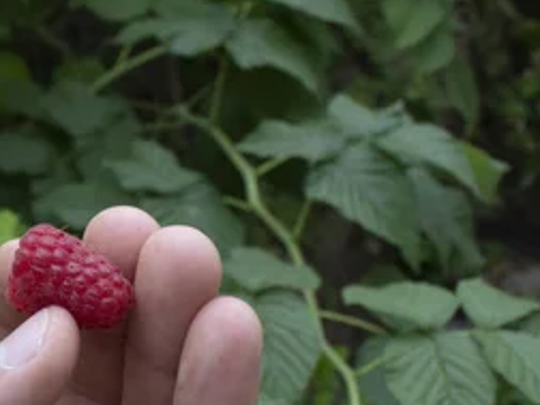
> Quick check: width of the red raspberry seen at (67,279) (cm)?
Close to 1.6 centimetres.
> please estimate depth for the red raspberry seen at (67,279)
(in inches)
Estimated at 9.9 inches.
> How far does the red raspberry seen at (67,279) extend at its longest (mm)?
It's about 23 millimetres long.
